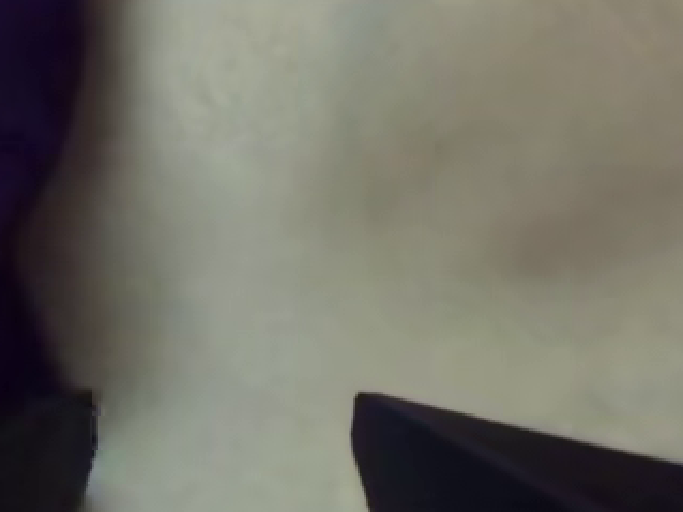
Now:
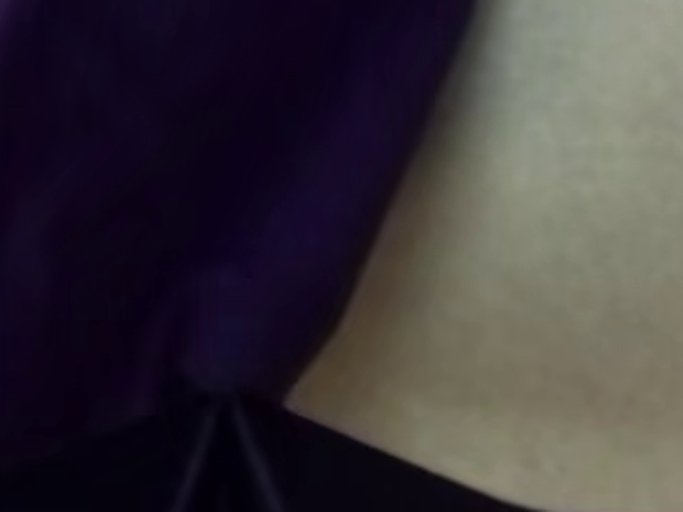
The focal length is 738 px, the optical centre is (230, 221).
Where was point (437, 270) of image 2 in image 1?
out of view
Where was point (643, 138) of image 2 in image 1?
out of view
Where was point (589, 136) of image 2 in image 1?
out of view
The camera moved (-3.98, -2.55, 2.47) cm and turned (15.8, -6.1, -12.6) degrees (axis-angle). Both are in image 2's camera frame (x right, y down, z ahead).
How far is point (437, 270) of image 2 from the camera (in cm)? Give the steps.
In image 1: out of view, so can't triangulate
Depth ≈ 11.9 cm
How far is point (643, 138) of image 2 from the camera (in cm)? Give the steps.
In image 1: out of view, so can't triangulate
Depth ≈ 10.4 cm
